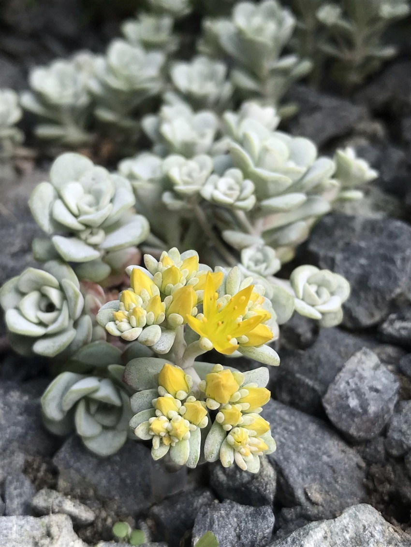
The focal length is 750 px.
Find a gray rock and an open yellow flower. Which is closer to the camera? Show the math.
Gray rock: pixel (110, 474), depth ≈ 19.7 cm
Open yellow flower: pixel (225, 319), depth ≈ 16.9 cm
Comparison: 16.9 < 19.7
Closer: open yellow flower
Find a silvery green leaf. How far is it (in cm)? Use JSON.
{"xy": [43, 206], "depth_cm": 20.3}
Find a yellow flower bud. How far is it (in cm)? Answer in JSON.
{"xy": [183, 301], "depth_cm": 16.9}
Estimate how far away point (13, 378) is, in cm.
22.2
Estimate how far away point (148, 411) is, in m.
0.171
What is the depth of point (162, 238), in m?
0.240
